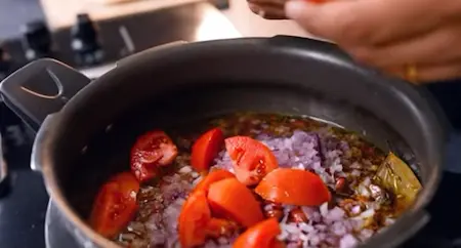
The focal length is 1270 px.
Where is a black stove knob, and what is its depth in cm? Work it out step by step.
Location: (85, 41)
Edge pixels: (81, 13), (90, 65)
Size in pixels = sqrt((90 - 81)^2 + (65 - 13)^2) = 53 px
Real size ≈ 4.9 cm
Distance from the camera = focal length * real size / size in pixels = 1270 * 4.9 / 53 = 117.4 cm
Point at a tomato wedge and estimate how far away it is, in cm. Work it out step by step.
Location: (293, 188)
Edge pixels: (258, 184), (329, 192)
Size in pixels = sqrt((329 - 258)^2 + (192 - 184)^2) = 71 px
Real size ≈ 5.2 cm
Distance from the camera = focal length * real size / size in pixels = 1270 * 5.2 / 71 = 93.0 cm
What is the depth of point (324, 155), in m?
0.978
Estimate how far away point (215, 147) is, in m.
0.983
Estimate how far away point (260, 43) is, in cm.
98.4
